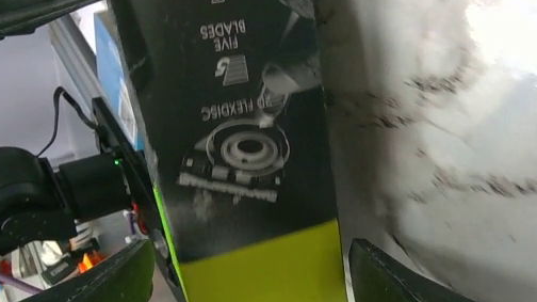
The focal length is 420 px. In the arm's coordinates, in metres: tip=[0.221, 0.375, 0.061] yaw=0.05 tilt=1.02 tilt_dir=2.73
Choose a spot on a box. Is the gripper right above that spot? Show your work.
Box: pixel (213, 11)
Going straight down, the gripper lands at: (346, 211)
Offset right in the picture ≈ 0.000 m
Offset up in the picture ≈ 0.078 m
Picture right, in the arm's axes = (cos(yaw), sin(yaw)) = (cos(0.05), sin(0.05)) = (0.999, 0.050)
Picture up, in the arm's axes = (-sin(yaw), cos(yaw)) = (-0.050, 0.999)
Move = offset right × picture right + offset up × picture up = 0.000 × (0.999, 0.050) + 0.078 × (-0.050, 0.999) = (-0.004, 0.078) m
Target = tip + move = (0.221, 0.375) + (-0.004, 0.078) = (0.217, 0.453) m
Distance to move = √((-0.004)² + 0.078²) = 0.078 m
Lined up (within 0.02 m)? 0.078 ≥ 0.02, so no
